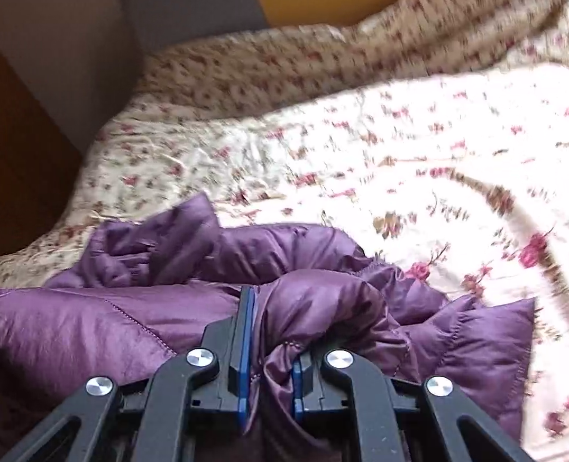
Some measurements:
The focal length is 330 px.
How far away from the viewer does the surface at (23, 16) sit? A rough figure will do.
~97cm
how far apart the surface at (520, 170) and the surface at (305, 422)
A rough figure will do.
~29cm
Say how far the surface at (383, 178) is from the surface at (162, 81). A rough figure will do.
~75cm
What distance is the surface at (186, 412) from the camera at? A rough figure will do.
~6cm
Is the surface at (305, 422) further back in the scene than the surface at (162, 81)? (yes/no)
no
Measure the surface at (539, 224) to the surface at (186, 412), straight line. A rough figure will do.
~27cm
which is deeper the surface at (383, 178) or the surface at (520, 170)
the surface at (383, 178)
